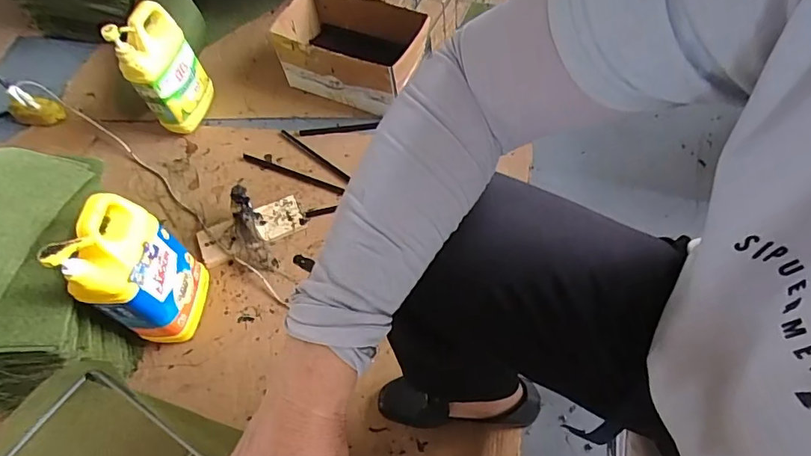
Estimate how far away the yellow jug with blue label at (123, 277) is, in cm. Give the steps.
Edges: (76, 219), (198, 327)
Real span ≈ 24.7 cm
Span in pixels = √((198 - 76)² + (327 - 219)²) = 163 px
Focal length ≈ 480 px
Depth = focal length · real span / span in pixels = 480 · 24.7 / 163 = 72.7 cm
